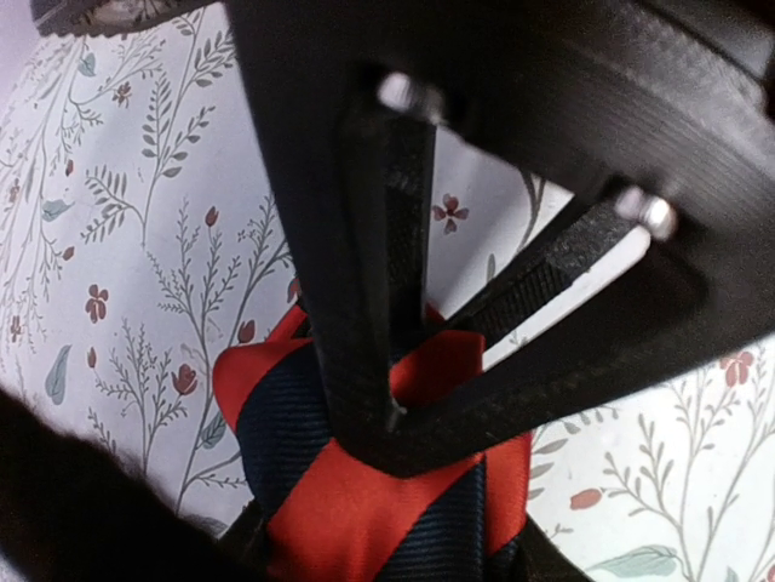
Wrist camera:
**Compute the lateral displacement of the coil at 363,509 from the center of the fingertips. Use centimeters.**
Left by 0.4 cm.

